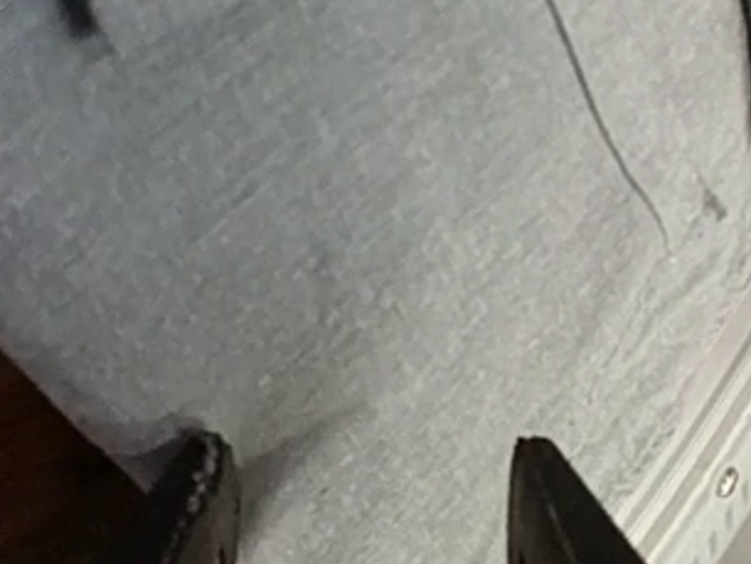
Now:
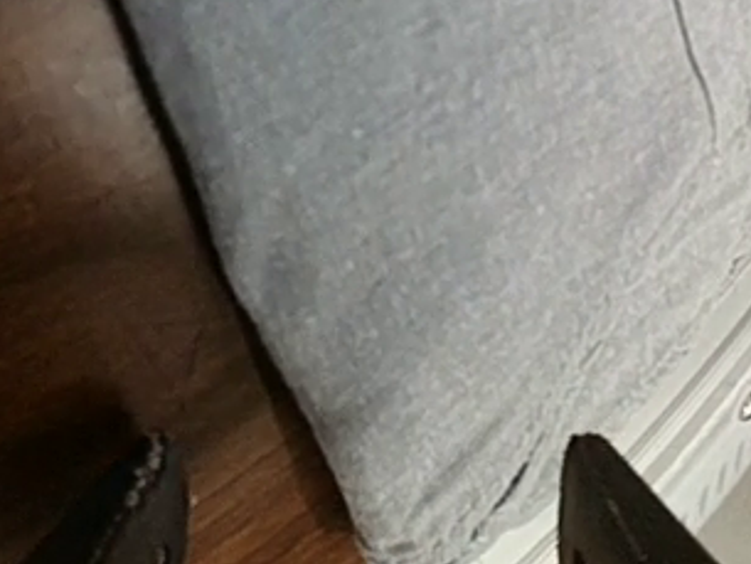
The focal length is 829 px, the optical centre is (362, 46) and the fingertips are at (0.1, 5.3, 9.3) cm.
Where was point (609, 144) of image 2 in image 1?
[547, 290]
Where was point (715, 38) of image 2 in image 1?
[652, 145]
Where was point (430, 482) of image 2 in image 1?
out of view
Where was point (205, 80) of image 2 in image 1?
[96, 403]
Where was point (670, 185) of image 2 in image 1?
[624, 302]
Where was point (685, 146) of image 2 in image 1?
[634, 262]
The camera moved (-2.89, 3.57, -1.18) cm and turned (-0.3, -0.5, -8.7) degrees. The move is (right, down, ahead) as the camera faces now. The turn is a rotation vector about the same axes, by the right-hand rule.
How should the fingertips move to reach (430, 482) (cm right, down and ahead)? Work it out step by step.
Match in image 1: out of view, so can't triangulate
Estimated depth: about 11.5 cm
Right of the camera: about 1.0 cm
Down from the camera: about 6.7 cm
From the fingertips = (right, down, depth) - fingertips = (1.0, 6.7, 11.5) - (0.1, 5.3, 9.3) = (0.9, 1.4, 2.2) cm
Between the fingers? no
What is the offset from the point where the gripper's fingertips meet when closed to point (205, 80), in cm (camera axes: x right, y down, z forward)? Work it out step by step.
Match in image 1: (96, 403)
Lens distortion: too large to triangulate
Estimated depth: about 8.7 cm
Right of the camera = (x - centre x) * depth / focal length = (205 - 362) * 8.7 / 829 = -1.6 cm
Down from the camera = (y - centre y) * depth / focal length = (80 - 46) * 8.7 / 829 = 0.4 cm
From the fingertips = (right, down, depth) - fingertips = (-1.6, 0.4, 8.7) - (0.1, 5.3, 9.3) = (-1.7, -4.9, -0.6) cm
Between the fingers? no
